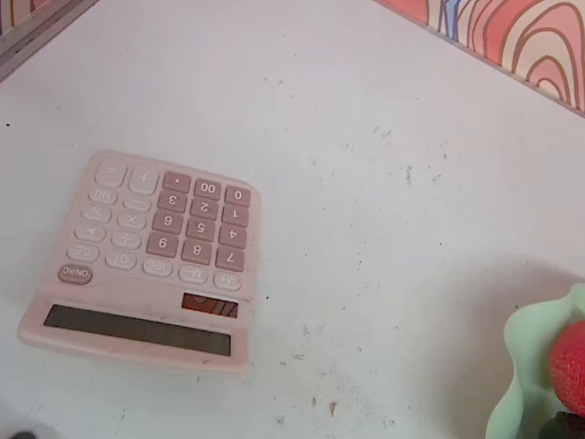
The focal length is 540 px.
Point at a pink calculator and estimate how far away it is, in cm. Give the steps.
Pixel: (144, 291)
Edge pixels: (55, 247), (255, 274)
Size in pixels = √((255 − 55)² + (274 − 247)²) = 202 px
Real size ≈ 12.0 cm
Depth = focal length × real size ÷ size in pixels = 540 × 12.0 ÷ 202 = 32.1 cm
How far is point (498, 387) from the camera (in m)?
0.378
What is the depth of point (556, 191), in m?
0.523
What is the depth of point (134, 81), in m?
0.433
